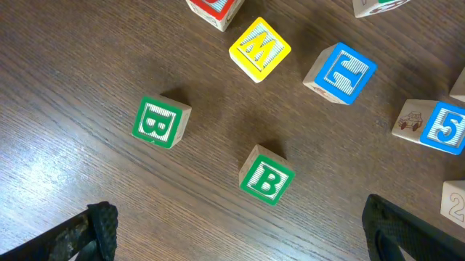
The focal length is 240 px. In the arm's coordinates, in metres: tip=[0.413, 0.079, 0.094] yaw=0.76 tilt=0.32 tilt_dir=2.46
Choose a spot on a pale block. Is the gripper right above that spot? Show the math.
Pale block: pixel (453, 202)
Going straight down, the gripper lands at: (236, 154)
Offset right in the picture ≈ 0.173 m
Offset up in the picture ≈ -0.033 m
Picture right, in the arm's axes = (cos(yaw), sin(yaw)) = (cos(0.76), sin(0.76)) = (0.725, 0.689)
Picture up, in the arm's axes = (-sin(yaw), cos(yaw)) = (-0.689, 0.725)
Move = offset right × picture right + offset up × picture up = 0.173 × (0.725, 0.689) + (-0.033) × (-0.689, 0.725) = (0.148, 0.095) m
New position = tip + move = (0.413, 0.079) + (0.148, 0.095) = (0.561, 0.174) m
Length of the move = √(0.148² + 0.095²) = 0.176 m
Lined up (within 0.02 m)? 0.176 ≥ 0.02, so no
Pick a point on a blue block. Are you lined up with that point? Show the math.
Blue block: pixel (443, 135)
Going straight down, the gripper lands at: (236, 154)
Offset right in the picture ≈ 0.139 m
Offset up in the picture ≈ 0.023 m
Picture right, in the arm's axes = (cos(yaw), sin(yaw)) = (cos(0.76), sin(0.76)) = (0.725, 0.689)
Picture up, in the arm's axes = (-sin(yaw), cos(yaw)) = (-0.689, 0.725)
Move = offset right × picture right + offset up × picture up = 0.139 × (0.725, 0.689) + 0.023 × (-0.689, 0.725) = (0.085, 0.112) m
New position = tip + move = (0.413, 0.079) + (0.085, 0.112) = (0.498, 0.191) m
Length of the move = √(0.085² + 0.112²) = 0.141 m
Lined up (within 0.02 m)? 0.141 ≥ 0.02, so no
